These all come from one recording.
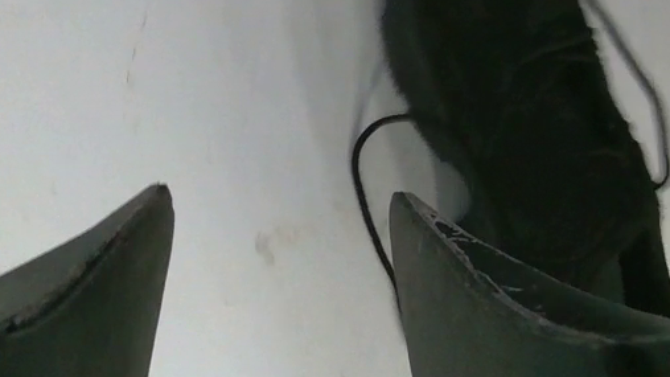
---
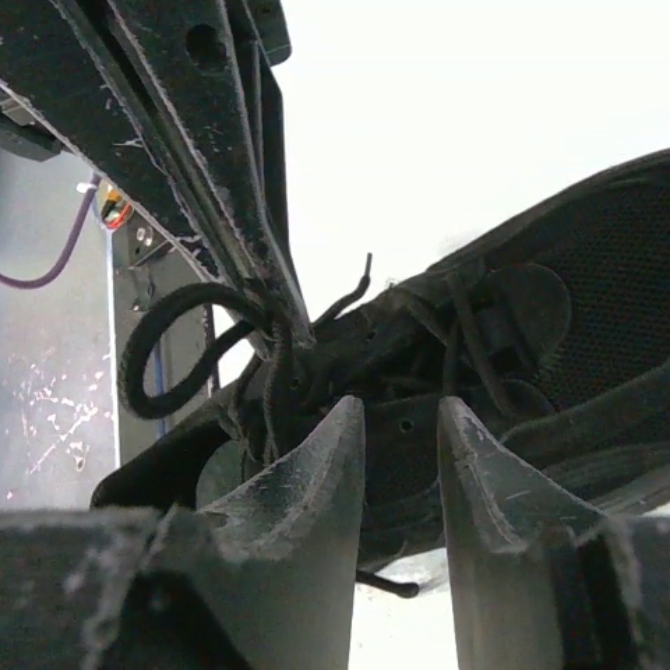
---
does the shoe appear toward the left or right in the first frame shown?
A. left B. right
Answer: B
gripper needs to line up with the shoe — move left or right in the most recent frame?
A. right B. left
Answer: A
